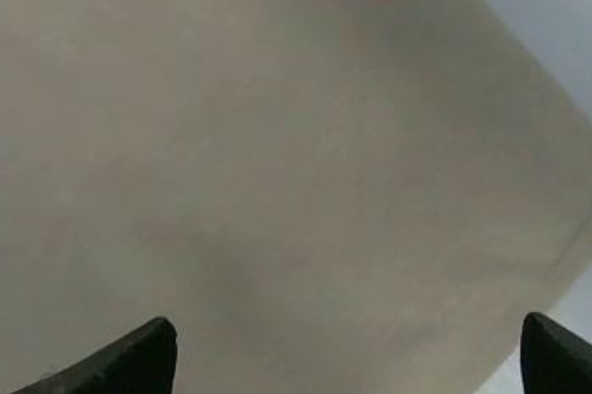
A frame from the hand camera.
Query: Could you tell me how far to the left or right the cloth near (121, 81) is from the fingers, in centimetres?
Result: 8.0 cm left.
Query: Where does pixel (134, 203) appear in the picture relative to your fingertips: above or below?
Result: Above.
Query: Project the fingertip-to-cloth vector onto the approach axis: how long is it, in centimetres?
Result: 11.9 cm.
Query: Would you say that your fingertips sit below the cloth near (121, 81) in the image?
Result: Yes.
